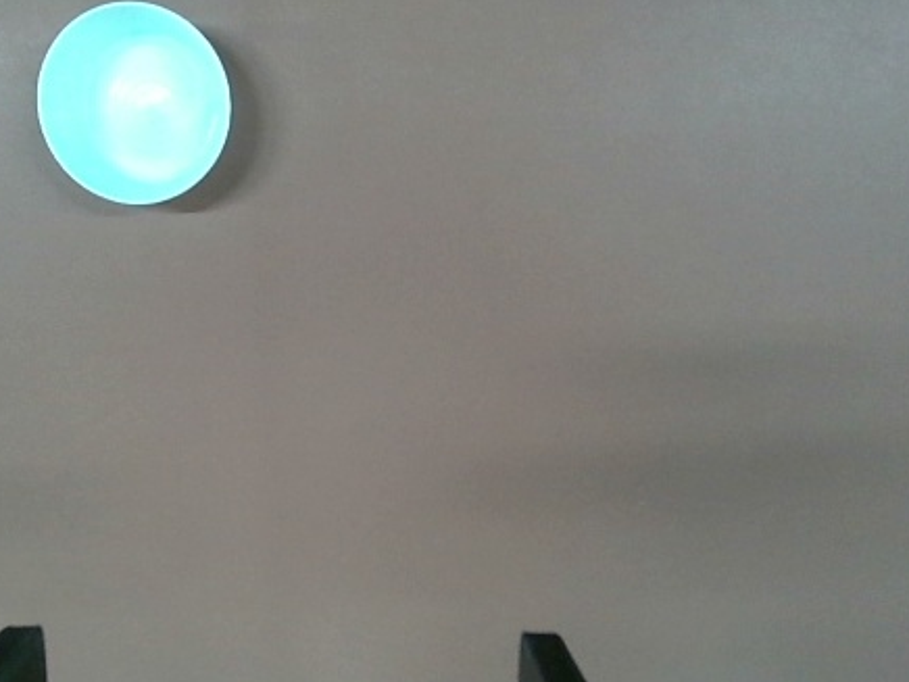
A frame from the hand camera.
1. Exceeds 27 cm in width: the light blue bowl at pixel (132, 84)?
No
